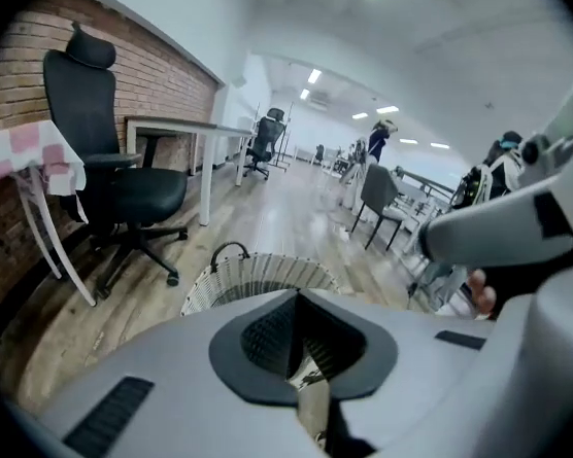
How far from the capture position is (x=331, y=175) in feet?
8.233

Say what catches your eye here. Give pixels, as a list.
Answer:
- black office chair (114, 163)

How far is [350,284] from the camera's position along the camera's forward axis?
1019 millimetres

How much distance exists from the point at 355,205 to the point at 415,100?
244.7 centimetres

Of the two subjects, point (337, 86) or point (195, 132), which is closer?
point (195, 132)

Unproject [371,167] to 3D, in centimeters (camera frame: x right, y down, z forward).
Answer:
(80.1, -57.8, 127.5)

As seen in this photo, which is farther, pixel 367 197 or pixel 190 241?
pixel 367 197

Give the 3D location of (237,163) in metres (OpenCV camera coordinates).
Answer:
(-1.072, -1.414, 3.117)

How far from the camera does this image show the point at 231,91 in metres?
1.818

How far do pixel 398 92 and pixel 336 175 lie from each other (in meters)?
1.968

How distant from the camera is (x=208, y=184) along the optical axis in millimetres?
989

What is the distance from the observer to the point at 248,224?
1.320m

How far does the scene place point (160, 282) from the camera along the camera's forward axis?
2.147 ft

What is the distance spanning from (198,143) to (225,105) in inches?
28.52

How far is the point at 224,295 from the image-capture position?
483 millimetres

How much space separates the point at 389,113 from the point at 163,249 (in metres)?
6.297

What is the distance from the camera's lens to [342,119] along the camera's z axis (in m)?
4.097

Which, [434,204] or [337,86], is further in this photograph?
[337,86]
